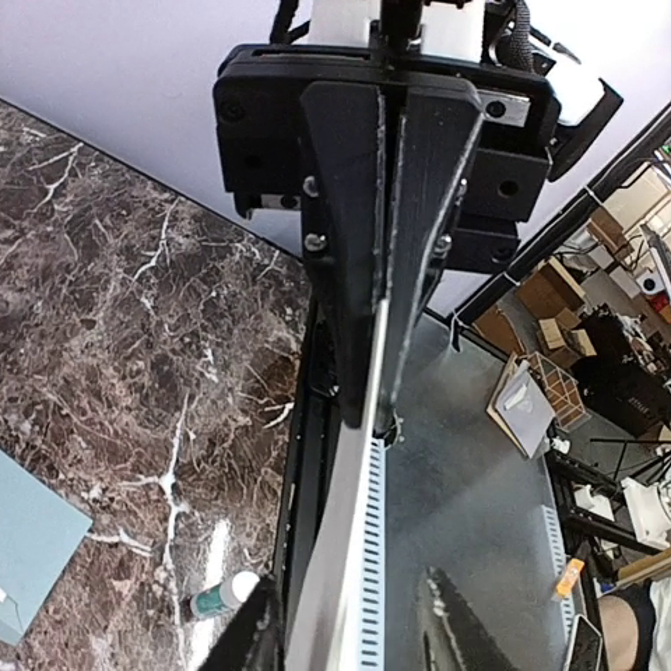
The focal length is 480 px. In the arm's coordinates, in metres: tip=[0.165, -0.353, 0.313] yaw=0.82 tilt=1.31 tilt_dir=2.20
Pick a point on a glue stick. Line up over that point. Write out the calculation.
Glue stick: pixel (224, 597)
Going straight down, the gripper lands at: (110, 667)
Error right in the image ≈ 0.055 m
Error up in the image ≈ 0.060 m
Image right, in the arm's axes = (cos(yaw), sin(yaw)) = (cos(0.82), sin(0.82)) = (0.682, 0.731)
Image up, in the arm's axes = (-sin(yaw), cos(yaw)) = (-0.731, 0.682)
Move = error right · image right + error up · image up = 0.055 · (0.682, 0.731) + 0.060 · (-0.731, 0.682) = (-0.006, 0.081) m
Target = tip + move = (0.165, -0.353) + (-0.006, 0.081) = (0.159, -0.272) m
Distance to move = √((-0.006)² + 0.081²) = 0.081 m
Lined up to begin with (within 0.02 m)? 0.081 ≥ 0.02, so no
